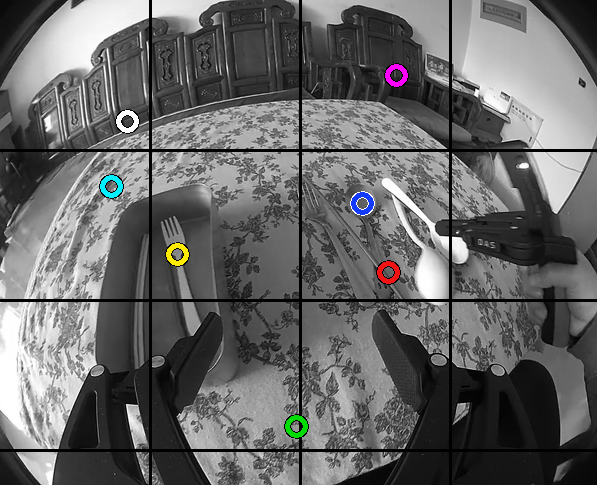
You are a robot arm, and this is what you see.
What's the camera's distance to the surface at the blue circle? 28.9 centimetres
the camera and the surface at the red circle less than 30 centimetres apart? yep
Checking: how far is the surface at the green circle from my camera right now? 14.7 centimetres
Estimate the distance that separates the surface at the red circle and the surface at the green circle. 18.0 centimetres
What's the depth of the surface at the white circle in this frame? 88.8 centimetres
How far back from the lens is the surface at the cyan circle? 34.6 centimetres
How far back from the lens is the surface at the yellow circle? 24.1 centimetres
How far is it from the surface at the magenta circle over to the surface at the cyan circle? 162.6 centimetres
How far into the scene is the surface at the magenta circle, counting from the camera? 106.2 centimetres
